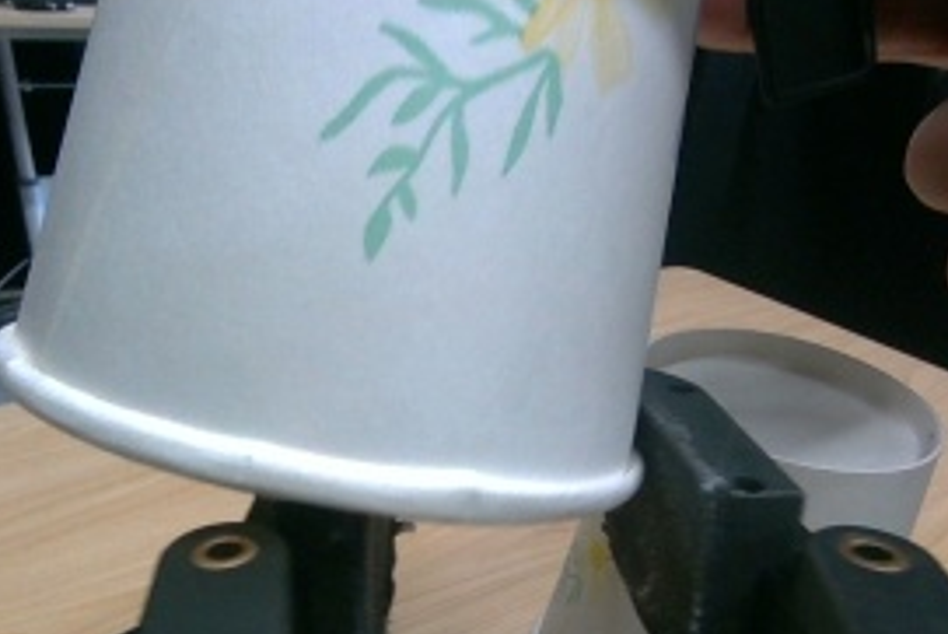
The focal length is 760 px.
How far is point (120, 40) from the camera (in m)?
0.08
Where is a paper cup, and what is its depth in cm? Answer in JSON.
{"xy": [334, 320], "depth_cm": 7.9}
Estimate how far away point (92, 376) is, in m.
0.08
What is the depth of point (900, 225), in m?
1.24
